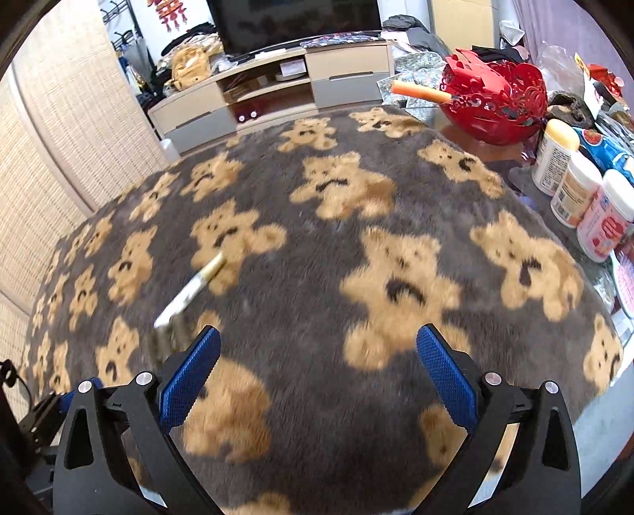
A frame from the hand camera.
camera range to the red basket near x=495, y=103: 21 cm
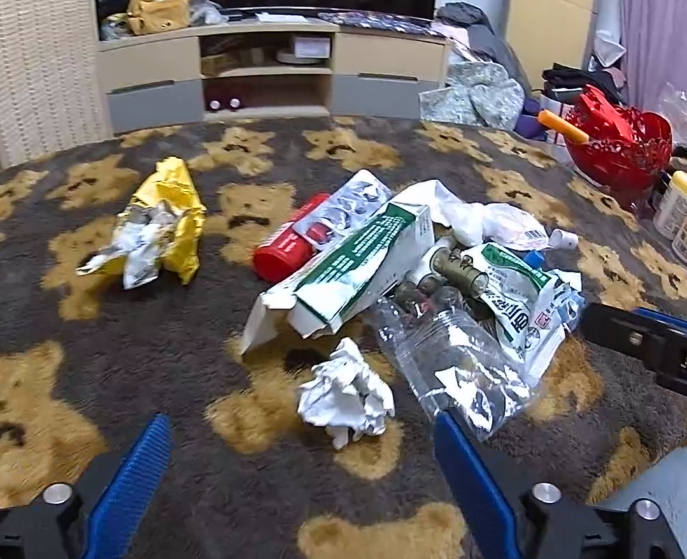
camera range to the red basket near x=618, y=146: 46 cm
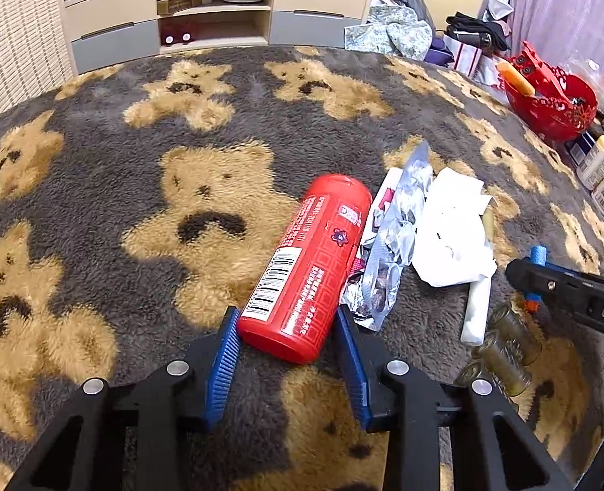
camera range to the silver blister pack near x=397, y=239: 13 cm
